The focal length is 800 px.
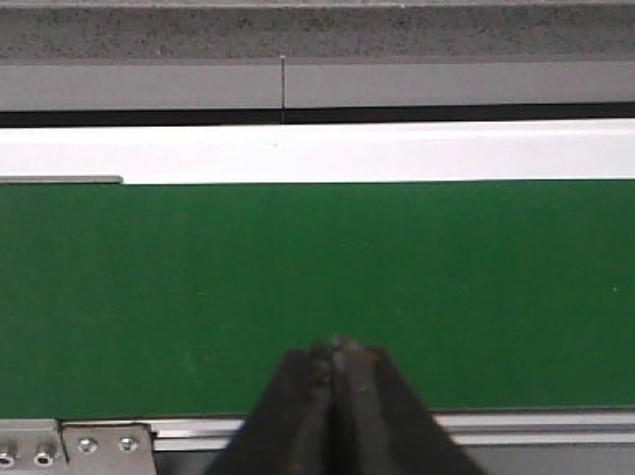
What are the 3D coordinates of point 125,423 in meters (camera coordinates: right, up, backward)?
(-0.075, -0.073, -0.320)

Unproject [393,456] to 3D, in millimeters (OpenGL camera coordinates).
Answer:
(8, -23, -84)

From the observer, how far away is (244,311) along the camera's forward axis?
1.196 feet

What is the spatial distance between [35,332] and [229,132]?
272 millimetres

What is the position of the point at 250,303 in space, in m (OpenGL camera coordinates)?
(-0.030, -0.030, -0.368)

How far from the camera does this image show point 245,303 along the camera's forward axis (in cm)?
36.8

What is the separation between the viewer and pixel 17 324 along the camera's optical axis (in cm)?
35.8

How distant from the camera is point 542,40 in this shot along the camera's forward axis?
1.816 feet

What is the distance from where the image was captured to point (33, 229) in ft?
1.330

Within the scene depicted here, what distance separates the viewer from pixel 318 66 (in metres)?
0.578

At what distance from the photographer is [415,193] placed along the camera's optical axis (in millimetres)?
427

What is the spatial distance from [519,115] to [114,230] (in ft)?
1.116

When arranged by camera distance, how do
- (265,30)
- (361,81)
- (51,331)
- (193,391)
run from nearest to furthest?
(193,391)
(51,331)
(265,30)
(361,81)

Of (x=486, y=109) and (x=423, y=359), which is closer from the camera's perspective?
(x=423, y=359)

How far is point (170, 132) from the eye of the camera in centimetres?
59.0

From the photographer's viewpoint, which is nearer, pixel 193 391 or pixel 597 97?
pixel 193 391

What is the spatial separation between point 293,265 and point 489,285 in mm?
93

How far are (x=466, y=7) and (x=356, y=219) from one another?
0.206 m

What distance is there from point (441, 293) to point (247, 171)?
0.732 ft

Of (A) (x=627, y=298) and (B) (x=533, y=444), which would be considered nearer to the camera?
(B) (x=533, y=444)

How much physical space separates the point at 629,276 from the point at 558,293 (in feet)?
0.124

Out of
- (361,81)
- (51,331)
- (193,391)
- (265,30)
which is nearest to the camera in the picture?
(193,391)

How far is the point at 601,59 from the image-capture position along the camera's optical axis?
0.580 m
